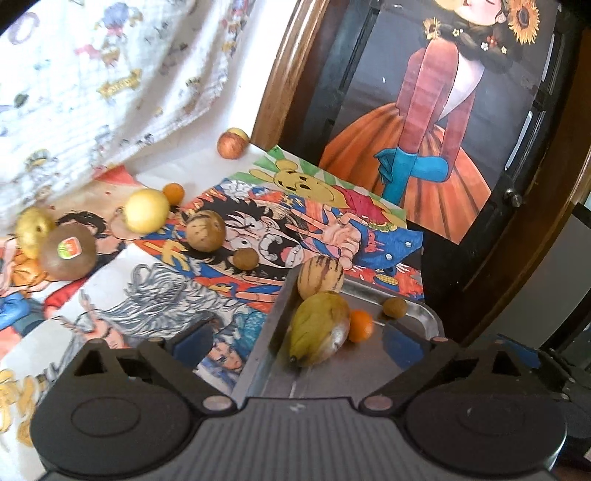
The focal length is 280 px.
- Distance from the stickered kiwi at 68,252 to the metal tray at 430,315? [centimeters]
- 39.9 cm
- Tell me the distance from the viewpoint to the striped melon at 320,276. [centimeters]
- 27.0 cm
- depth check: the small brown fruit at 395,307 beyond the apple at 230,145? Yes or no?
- no
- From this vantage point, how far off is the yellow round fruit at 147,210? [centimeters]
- 26.7 cm
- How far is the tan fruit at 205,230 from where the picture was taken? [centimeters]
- 28.0 cm
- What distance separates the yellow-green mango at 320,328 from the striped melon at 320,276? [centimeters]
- 6.7 cm
